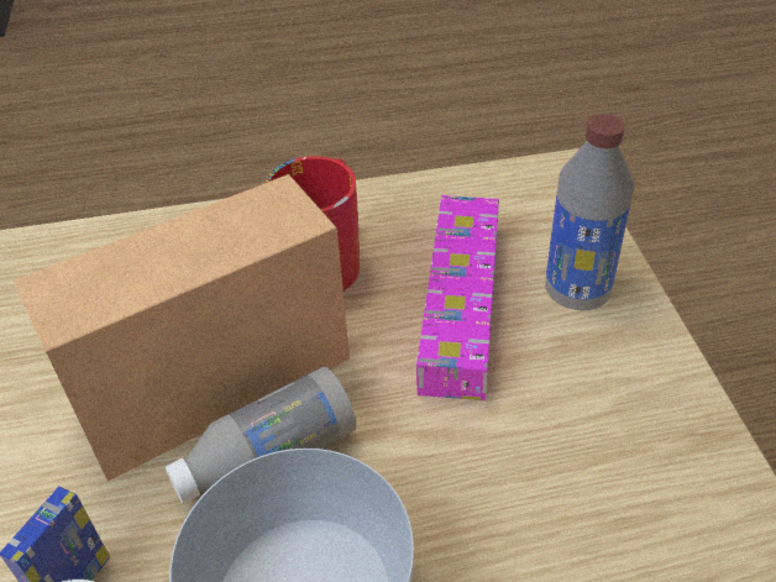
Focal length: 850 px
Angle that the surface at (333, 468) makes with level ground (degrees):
86°
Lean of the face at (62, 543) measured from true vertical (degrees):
0°
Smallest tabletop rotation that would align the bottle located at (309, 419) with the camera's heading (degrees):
60°
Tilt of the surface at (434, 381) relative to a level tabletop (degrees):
90°
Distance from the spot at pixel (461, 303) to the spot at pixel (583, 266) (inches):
4.5 inches
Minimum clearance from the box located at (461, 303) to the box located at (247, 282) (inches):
2.5 inches
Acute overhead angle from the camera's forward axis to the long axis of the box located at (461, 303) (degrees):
10°
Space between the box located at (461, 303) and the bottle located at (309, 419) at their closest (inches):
2.6 inches
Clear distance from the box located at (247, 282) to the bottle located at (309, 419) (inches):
0.9 inches
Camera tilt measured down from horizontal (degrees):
46°
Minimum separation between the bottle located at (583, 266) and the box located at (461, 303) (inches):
1.9 inches
